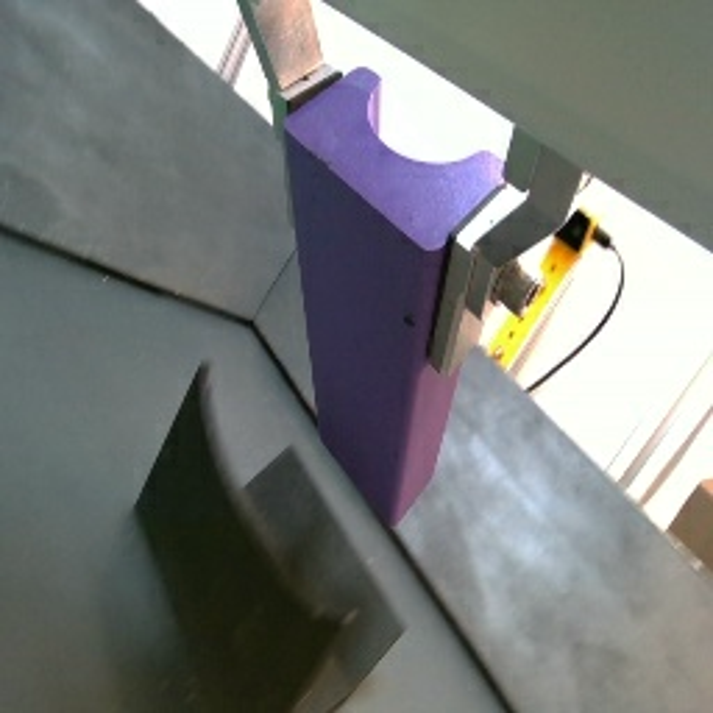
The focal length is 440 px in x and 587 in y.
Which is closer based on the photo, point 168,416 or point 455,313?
point 455,313

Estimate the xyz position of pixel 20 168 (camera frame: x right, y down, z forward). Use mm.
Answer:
(-250, -109, 329)

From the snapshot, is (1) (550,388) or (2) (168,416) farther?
(1) (550,388)

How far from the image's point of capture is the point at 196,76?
47.0 centimetres

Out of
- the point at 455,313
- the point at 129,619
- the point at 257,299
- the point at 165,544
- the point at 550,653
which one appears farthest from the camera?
the point at 257,299

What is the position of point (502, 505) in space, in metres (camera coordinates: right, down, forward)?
(0.145, 0.103, 0.408)

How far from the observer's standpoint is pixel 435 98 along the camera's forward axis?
76.7 cm

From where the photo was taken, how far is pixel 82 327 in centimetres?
31.3

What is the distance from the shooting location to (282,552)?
275 mm

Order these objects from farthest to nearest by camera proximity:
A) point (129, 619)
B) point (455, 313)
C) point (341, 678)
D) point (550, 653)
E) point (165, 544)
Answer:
1. point (550, 653)
2. point (341, 678)
3. point (165, 544)
4. point (129, 619)
5. point (455, 313)

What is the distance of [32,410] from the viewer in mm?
235

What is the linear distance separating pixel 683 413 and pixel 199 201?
1.776 feet

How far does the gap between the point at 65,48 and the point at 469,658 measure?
503 mm

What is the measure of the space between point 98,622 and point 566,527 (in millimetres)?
375

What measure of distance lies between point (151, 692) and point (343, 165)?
0.570 feet

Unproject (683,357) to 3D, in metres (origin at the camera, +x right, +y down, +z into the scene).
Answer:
(0.377, -0.001, 0.485)

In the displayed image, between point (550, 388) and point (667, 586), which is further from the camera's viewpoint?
point (550, 388)

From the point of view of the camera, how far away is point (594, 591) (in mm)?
369

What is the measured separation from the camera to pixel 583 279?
563mm

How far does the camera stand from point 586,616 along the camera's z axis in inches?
14.12

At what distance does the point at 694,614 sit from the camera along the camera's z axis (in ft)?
1.19

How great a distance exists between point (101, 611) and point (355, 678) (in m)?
0.13

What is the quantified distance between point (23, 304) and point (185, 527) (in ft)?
0.59
